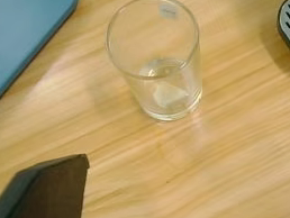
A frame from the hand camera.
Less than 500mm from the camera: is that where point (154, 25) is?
Yep.
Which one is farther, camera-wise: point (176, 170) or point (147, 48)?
The more distant is point (147, 48).
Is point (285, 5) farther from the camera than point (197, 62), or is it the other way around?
My answer is point (285, 5).
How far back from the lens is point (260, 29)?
Looks like 354mm.
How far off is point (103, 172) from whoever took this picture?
It's about 325mm away.
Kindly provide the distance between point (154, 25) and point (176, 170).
I'd say 133mm.
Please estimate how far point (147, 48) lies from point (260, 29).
roughly 118mm
